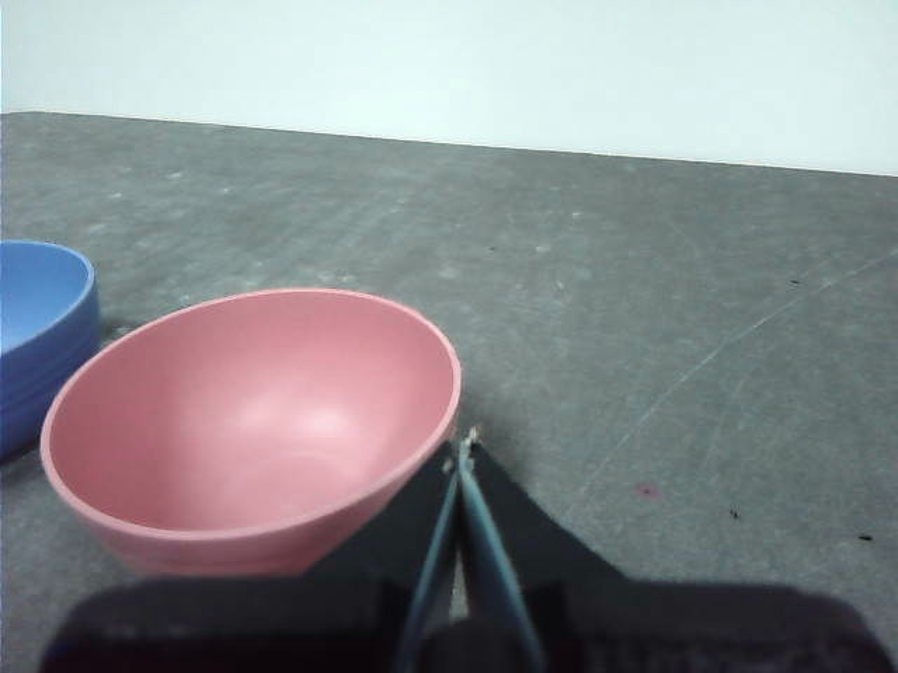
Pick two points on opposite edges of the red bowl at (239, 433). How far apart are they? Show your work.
Real size ~ 14.0 cm
Edges: (42, 436), (451, 426)
Apparent size = sqrt((451 - 42)**2 + (436 - 426)**2) = 409 px
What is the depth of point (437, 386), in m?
0.27
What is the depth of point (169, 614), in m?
0.05
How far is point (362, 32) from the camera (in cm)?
77.2
